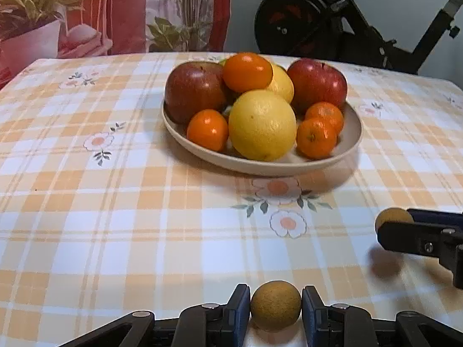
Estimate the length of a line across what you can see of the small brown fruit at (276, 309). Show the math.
Real span: about 2.5 cm
Edges: (276, 280), (276, 331)
Span in the image = 331 - 280 = 51 px
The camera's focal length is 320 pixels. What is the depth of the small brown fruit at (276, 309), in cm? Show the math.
Depth = focal length * real span / span in the image = 320 * 2.5 / 51 = 15.7 cm
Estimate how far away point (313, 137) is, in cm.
25.8
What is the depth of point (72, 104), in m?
0.30
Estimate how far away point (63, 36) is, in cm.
45.5
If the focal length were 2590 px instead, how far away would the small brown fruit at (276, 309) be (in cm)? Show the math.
Depth = focal length * real span / span in the image = 2590 * 2.5 / 51 = 127.0 cm
